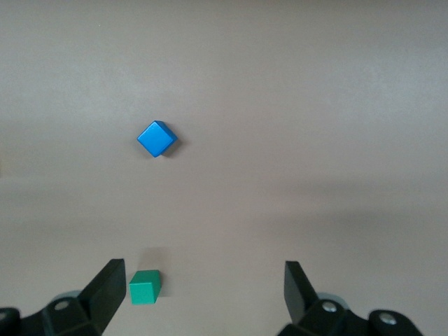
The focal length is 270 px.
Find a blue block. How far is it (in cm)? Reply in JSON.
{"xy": [157, 136], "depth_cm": 49.5}
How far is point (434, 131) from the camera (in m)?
0.54
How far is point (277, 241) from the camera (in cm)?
58.2
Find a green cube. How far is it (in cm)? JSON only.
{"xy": [145, 286], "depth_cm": 55.7}
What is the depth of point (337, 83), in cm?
52.3
